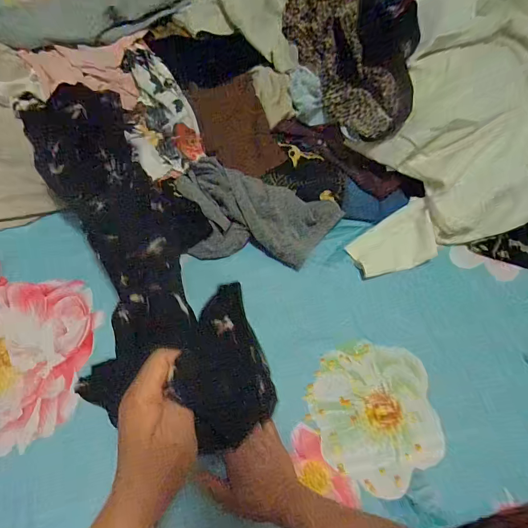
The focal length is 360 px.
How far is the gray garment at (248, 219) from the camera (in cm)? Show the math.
Edge pixels: (174, 182), (325, 237)
Actual size ≈ 26.4 cm
Apparent size = √((325 - 174)² + (237 - 182)²) = 161 px
Depth = focal length · actual size / apparent size = 360 · 26.4 / 161 = 59.0 cm
